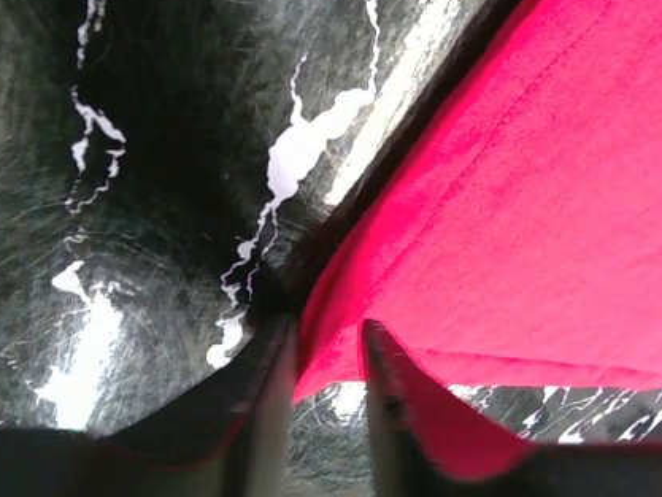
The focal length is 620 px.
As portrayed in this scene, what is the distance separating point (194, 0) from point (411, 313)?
0.101 m

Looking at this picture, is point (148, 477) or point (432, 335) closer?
point (148, 477)

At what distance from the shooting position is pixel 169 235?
12.2 cm

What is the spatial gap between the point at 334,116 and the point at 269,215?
25 mm

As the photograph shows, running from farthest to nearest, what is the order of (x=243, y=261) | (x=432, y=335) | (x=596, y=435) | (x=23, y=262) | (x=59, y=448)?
(x=596, y=435) > (x=432, y=335) > (x=243, y=261) > (x=23, y=262) > (x=59, y=448)

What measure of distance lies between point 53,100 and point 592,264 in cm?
15.3

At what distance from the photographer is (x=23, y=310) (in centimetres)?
12.1

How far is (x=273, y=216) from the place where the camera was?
0.129 metres

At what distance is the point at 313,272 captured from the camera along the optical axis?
145 mm

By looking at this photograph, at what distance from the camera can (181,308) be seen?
13.7cm

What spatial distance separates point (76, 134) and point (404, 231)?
0.237 ft

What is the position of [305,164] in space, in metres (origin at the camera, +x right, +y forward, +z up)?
(-0.005, 0.122, 0.017)

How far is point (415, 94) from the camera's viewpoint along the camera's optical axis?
0.395 feet

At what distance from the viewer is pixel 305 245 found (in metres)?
0.138

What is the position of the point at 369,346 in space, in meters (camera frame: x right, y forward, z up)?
(0.007, 0.121, -0.019)

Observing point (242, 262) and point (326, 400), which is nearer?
point (242, 262)

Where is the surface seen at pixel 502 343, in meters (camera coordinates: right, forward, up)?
(0.055, 0.197, -0.030)

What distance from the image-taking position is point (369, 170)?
129mm

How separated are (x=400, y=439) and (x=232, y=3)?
0.226ft

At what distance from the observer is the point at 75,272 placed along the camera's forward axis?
11.9cm

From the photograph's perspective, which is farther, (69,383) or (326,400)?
(326,400)

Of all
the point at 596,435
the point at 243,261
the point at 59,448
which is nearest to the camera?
the point at 59,448

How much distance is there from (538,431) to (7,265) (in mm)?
228
